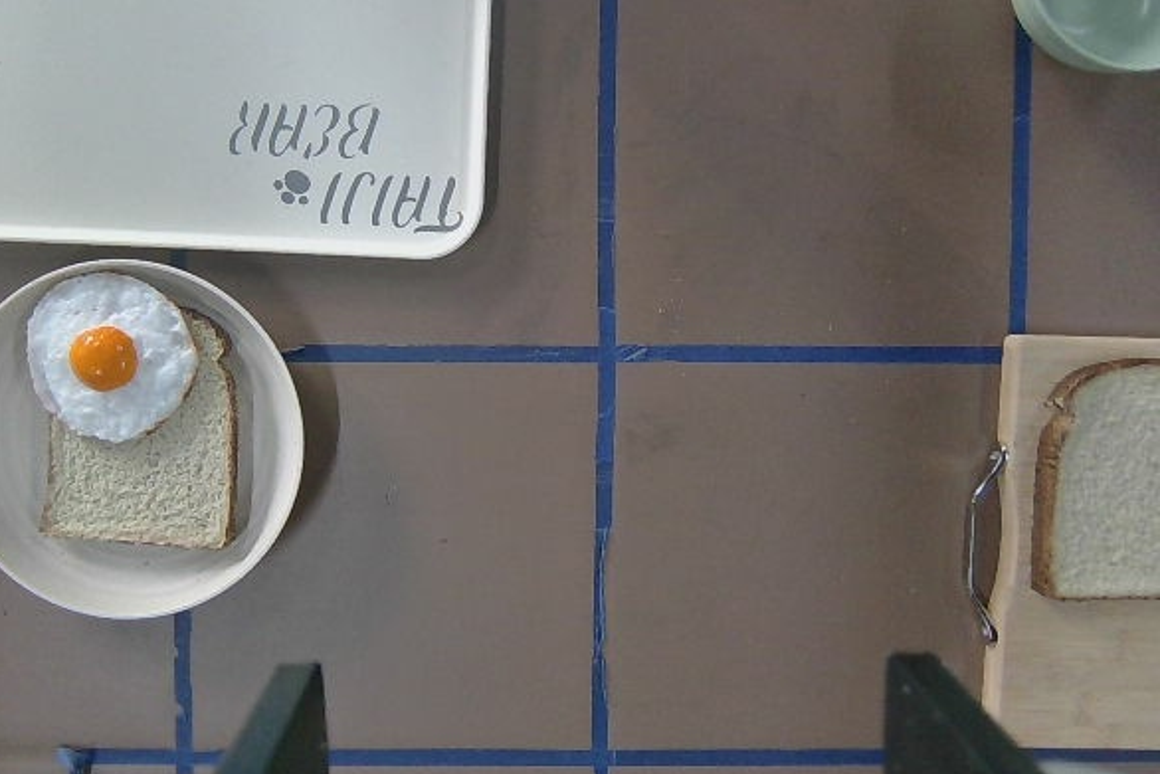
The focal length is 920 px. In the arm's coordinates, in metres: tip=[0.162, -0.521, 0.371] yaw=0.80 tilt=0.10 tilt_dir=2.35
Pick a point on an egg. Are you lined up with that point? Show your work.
Egg: pixel (111, 351)
Spot straight below the gripper: (553, 452)
Error right in the image ≈ -0.236 m
Error up in the image ≈ 0.062 m
Image right, in the arm's axes = (cos(yaw), sin(yaw)) = (cos(0.80), sin(0.80)) = (0.697, 0.717)
Image up, in the arm's axes = (-sin(yaw), cos(yaw)) = (-0.717, 0.697)
Move = error right * image right + error up * image up = -0.236 * (0.697, 0.717) + 0.062 * (-0.717, 0.697) = (-0.209, -0.126) m
New position = tip + move = (0.162, -0.521) + (-0.209, -0.126) = (-0.047, -0.647) m
Length of the move = sqrt((-0.209)^2 + (-0.126)^2) = 0.244 m
Lined up (within 0.02 m)? 0.244 >= 0.02, so no
